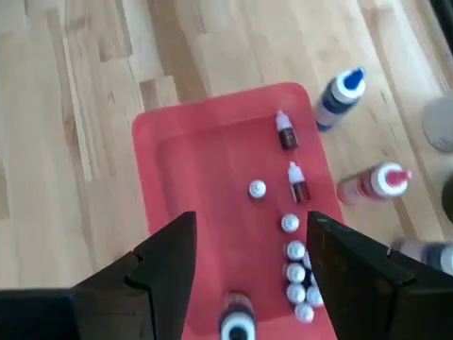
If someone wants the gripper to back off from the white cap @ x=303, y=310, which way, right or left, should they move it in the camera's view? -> left
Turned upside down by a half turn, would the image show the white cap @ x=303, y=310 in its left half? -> yes
